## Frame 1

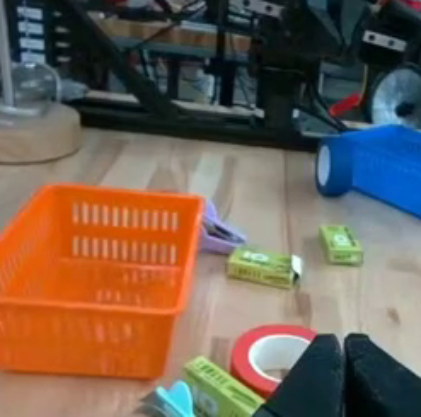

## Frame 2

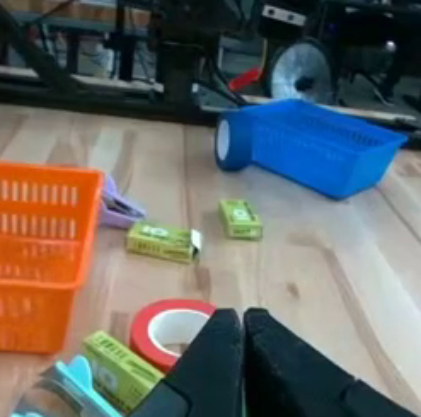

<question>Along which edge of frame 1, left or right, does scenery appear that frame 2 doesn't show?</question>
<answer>left</answer>
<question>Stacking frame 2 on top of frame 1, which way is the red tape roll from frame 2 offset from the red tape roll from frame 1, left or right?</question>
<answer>left</answer>
